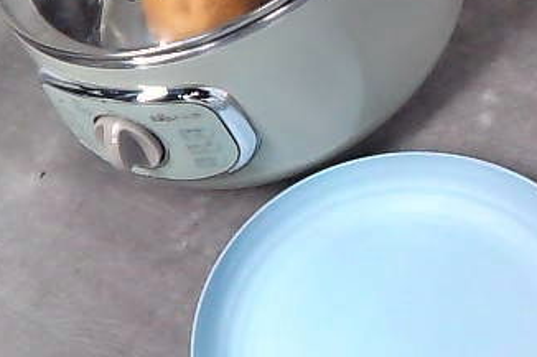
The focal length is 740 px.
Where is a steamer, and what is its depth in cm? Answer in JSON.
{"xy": [249, 69], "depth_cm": 33.8}
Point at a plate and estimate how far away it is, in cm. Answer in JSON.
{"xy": [412, 347], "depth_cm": 36.6}
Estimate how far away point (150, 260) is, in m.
0.452
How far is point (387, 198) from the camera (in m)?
0.397
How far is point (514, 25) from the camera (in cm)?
42.2
